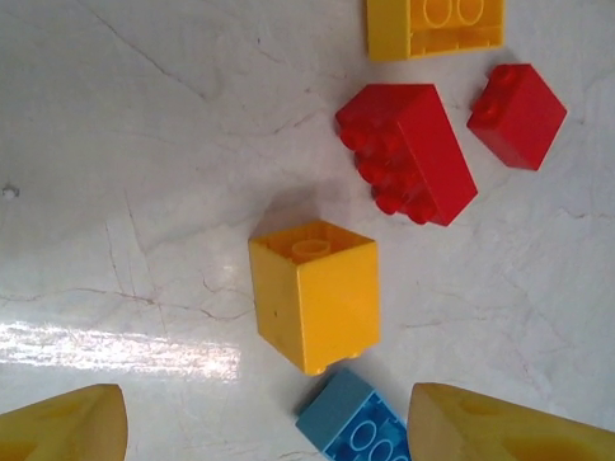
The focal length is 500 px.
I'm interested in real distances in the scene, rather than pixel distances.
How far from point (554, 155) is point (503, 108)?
70mm

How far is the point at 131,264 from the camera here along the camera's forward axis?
153 millimetres

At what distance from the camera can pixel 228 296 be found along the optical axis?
0.175 m

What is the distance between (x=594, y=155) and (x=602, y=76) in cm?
4.2

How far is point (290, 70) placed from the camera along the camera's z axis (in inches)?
6.58

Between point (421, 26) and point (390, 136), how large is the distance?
39 mm

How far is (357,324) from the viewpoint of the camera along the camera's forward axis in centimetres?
16.9

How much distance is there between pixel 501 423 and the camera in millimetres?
75

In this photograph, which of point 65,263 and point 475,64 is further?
point 475,64

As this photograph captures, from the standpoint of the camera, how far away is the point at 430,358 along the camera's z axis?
0.248m

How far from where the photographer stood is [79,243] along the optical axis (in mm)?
142

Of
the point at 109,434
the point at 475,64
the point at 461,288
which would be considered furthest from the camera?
the point at 461,288

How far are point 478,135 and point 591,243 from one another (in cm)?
13.2

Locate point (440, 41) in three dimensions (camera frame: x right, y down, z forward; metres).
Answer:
(0.045, -0.065, 0.174)

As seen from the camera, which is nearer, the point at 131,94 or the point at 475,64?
the point at 131,94

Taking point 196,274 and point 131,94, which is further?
point 196,274

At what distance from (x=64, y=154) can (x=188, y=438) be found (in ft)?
0.366

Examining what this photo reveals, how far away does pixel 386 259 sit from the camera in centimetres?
21.5

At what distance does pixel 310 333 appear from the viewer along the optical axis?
15.9 cm

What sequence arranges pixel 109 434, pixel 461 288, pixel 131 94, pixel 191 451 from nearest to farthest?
1. pixel 109 434
2. pixel 131 94
3. pixel 191 451
4. pixel 461 288

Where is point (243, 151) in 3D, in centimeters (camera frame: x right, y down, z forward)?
(-2.1, -2.6, 16.5)

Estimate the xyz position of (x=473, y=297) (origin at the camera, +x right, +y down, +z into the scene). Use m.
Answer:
(0.082, 0.033, 0.256)

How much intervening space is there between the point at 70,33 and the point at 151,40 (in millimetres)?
22
